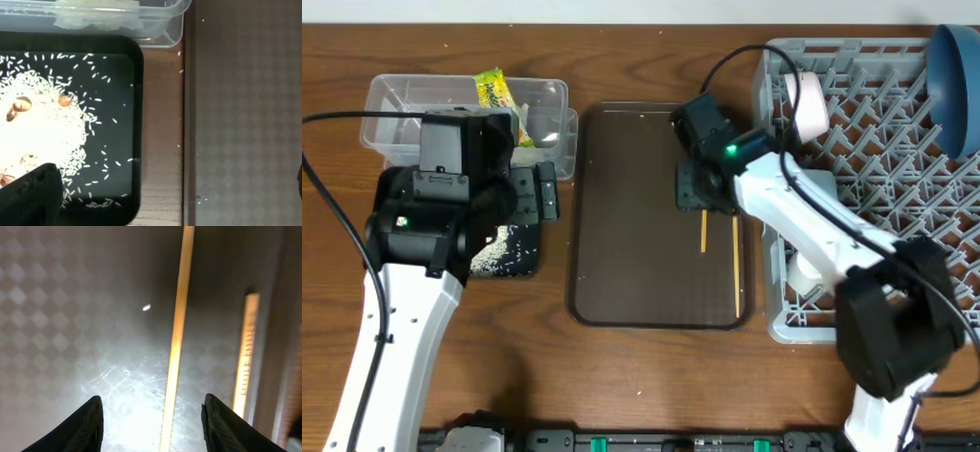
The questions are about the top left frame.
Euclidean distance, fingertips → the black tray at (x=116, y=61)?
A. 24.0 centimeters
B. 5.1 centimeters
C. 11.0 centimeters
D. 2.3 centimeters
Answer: A
